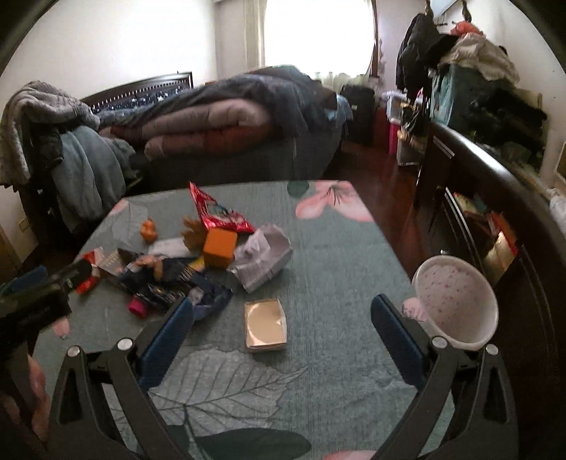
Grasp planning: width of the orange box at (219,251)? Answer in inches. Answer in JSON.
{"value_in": 1.5}
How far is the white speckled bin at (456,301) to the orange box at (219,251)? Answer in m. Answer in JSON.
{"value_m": 0.539}
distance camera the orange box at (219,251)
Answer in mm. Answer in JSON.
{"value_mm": 245}
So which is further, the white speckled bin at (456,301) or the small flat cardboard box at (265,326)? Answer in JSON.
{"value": "white speckled bin"}
